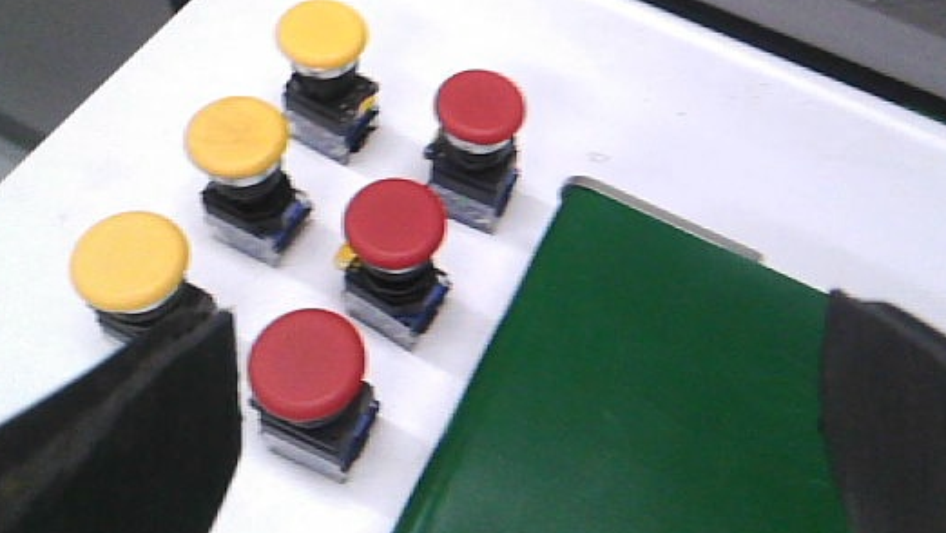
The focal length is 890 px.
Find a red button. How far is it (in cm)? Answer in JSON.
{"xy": [307, 359], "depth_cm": 29.6}
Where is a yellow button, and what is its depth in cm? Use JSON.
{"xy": [131, 260], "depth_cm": 31.0}
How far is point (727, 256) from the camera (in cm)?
34.1
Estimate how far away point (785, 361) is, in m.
0.32
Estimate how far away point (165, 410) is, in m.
0.09
